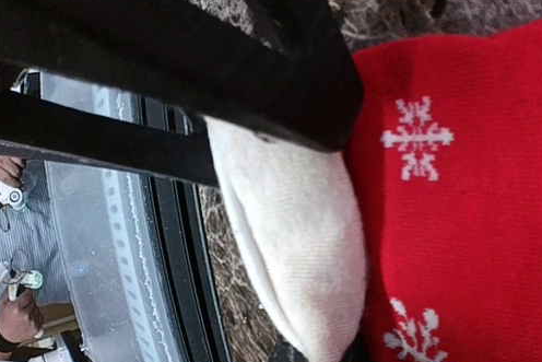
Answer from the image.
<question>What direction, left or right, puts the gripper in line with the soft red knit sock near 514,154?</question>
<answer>right</answer>
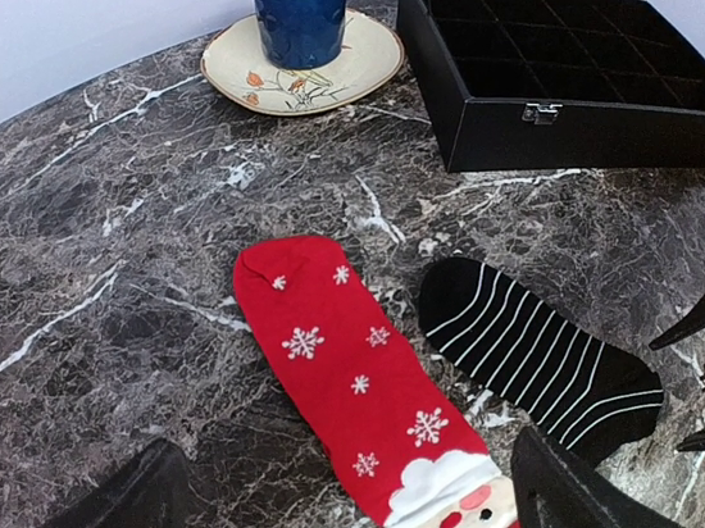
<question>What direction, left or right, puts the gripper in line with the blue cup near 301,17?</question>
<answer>left</answer>
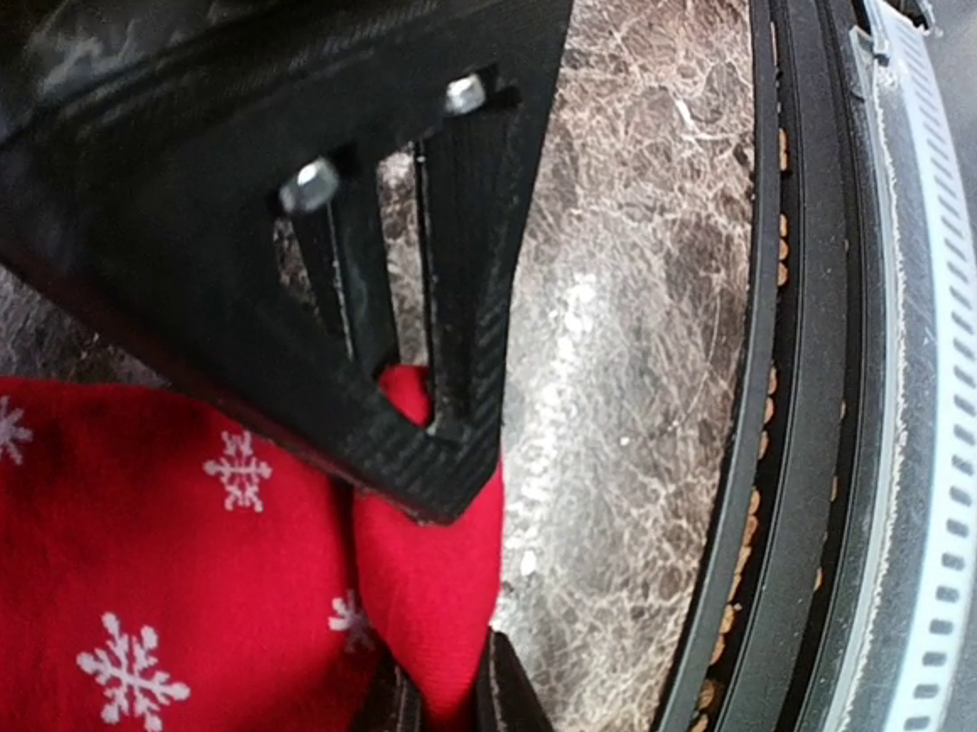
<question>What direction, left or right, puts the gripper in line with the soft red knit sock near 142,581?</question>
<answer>left</answer>
